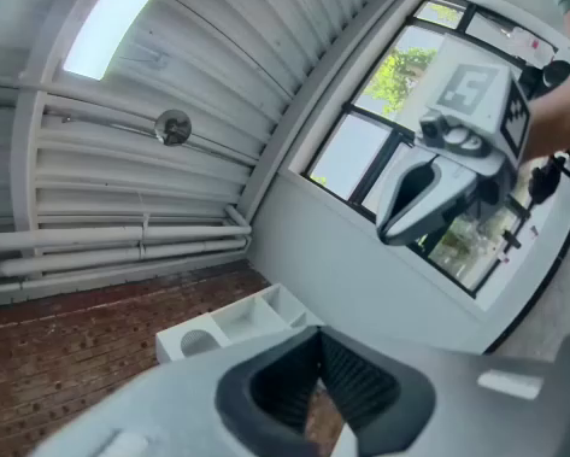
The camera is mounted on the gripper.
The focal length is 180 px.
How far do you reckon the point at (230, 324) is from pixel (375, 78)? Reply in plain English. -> The direct distance between the point at (230, 324) and pixel (375, 78) works out to 2.77 meters.
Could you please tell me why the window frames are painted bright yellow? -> They aren't yellow; they're black.
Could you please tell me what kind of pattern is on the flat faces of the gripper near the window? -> Black-and-white square marker pattern
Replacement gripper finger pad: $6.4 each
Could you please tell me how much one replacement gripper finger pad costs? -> One replacement gripper finger pad costs $6.4.
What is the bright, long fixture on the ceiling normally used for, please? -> Lighting the room
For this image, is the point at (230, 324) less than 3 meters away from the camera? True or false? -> True.
